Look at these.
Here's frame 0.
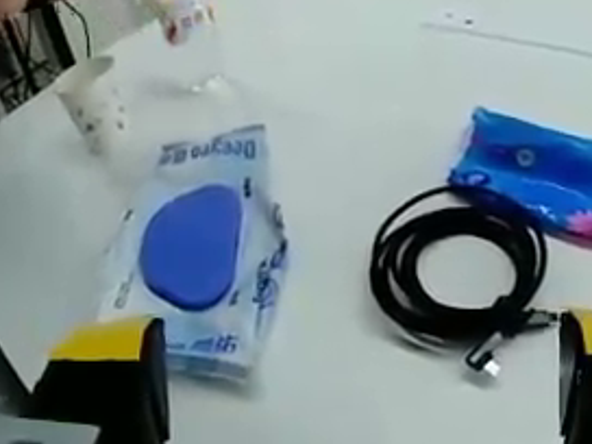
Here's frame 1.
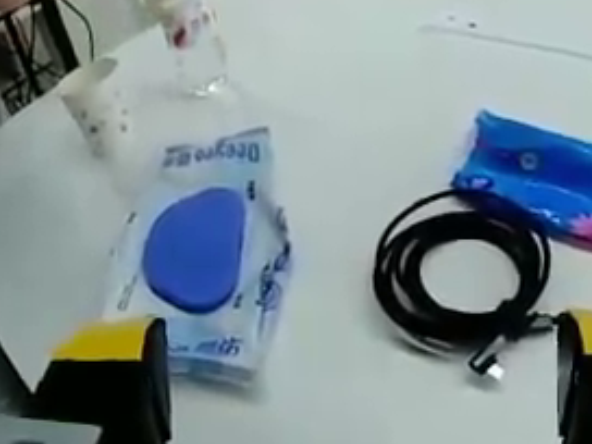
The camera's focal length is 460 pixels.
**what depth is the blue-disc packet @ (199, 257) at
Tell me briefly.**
Depth: 30.9 centimeters.

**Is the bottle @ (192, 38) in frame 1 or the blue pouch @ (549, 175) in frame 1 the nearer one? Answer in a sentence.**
That's the blue pouch.

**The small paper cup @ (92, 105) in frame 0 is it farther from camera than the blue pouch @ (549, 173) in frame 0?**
Yes

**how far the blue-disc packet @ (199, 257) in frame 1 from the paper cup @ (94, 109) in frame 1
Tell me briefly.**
About 20.2 centimeters.

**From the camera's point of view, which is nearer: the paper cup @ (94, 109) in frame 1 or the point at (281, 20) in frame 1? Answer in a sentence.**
It looks like the paper cup @ (94, 109) in frame 1 is nearer.

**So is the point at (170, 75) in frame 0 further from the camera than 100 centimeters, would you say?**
No

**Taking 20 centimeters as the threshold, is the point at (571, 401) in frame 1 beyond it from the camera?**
No

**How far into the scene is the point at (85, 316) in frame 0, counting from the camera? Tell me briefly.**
Around 29.8 centimeters.

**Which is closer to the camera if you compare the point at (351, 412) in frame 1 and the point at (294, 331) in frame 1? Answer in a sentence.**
That would be the point at (351, 412) in frame 1.

